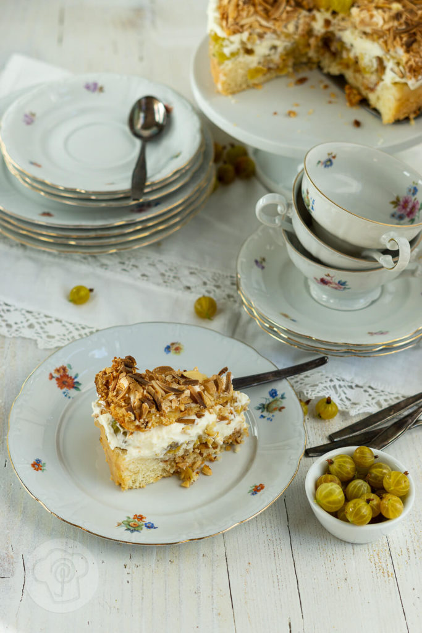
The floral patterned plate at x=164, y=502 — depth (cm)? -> The depth is 60.8 centimeters.
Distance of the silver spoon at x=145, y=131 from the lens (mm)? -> Maybe 837 millimeters.
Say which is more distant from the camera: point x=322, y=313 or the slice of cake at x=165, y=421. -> Point x=322, y=313 is the more distant one.
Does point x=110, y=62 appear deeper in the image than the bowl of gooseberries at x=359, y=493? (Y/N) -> Y
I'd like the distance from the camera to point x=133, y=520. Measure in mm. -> Roughly 592 millimeters.
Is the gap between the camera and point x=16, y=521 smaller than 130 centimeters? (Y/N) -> Y
